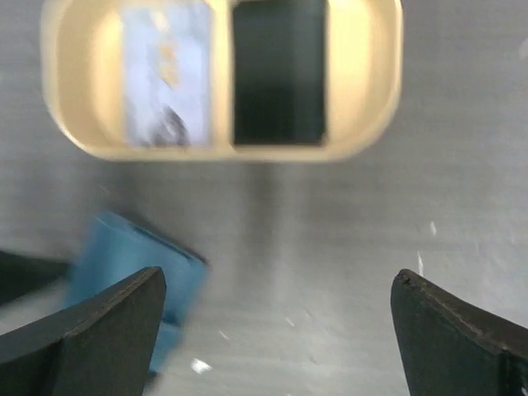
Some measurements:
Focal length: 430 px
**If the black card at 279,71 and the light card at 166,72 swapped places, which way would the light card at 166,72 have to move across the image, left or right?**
right

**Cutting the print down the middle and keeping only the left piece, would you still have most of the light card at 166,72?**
yes

